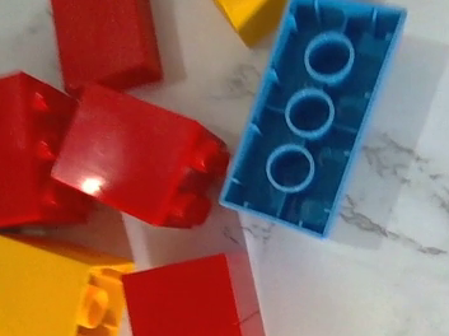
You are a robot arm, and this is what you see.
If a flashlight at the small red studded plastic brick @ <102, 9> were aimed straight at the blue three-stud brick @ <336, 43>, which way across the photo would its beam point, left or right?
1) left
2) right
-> 2)
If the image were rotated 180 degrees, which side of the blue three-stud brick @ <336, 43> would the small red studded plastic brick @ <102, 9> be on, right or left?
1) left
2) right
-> 2)
